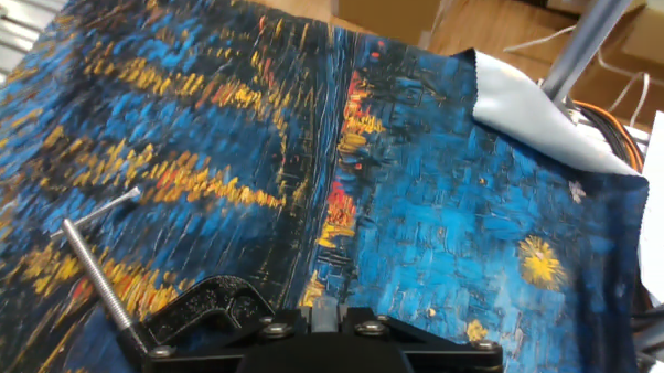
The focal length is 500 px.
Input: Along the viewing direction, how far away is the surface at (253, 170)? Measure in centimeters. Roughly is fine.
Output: Approximately 60 centimeters.
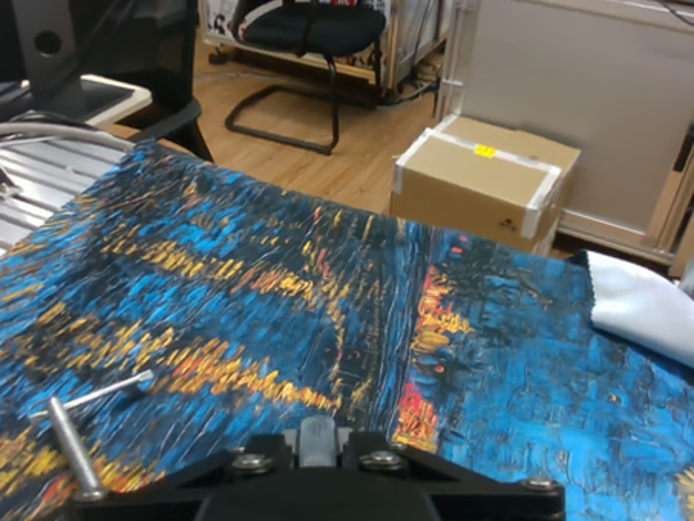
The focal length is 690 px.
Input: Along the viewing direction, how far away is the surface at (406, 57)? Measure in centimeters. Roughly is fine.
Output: Approximately 336 centimeters.
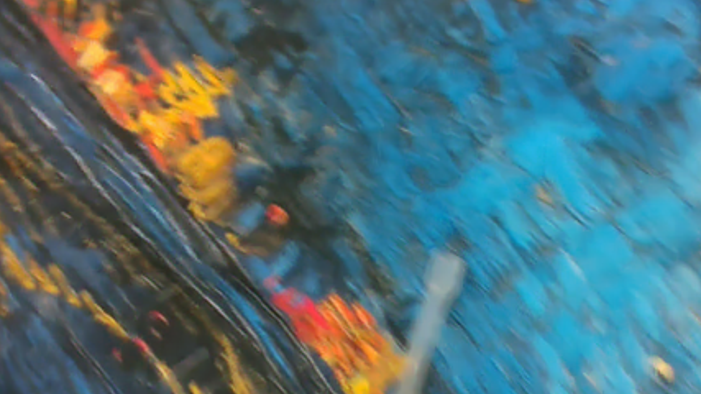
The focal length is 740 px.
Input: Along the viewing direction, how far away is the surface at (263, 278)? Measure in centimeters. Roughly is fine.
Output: Approximately 36 centimeters.
